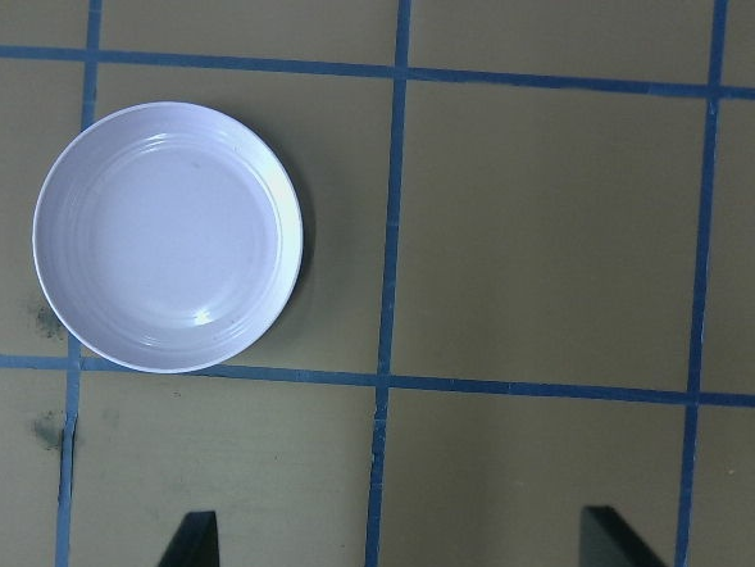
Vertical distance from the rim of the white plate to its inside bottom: 2.2 centimetres
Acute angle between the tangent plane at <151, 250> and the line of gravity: 89 degrees
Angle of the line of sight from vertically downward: 3 degrees
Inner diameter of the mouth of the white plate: 18.8 centimetres
